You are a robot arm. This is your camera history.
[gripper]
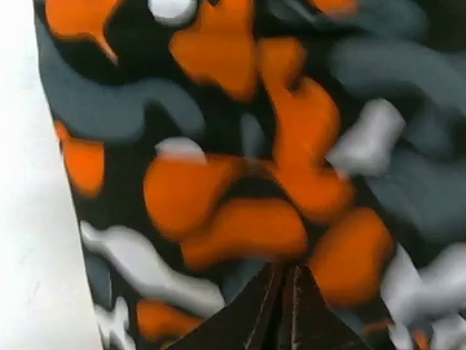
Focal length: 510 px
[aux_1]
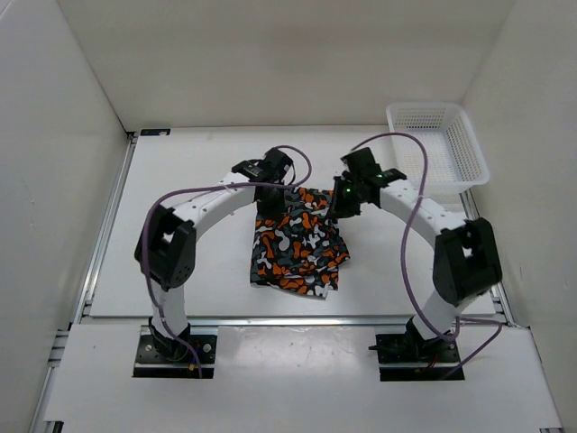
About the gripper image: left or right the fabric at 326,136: Right
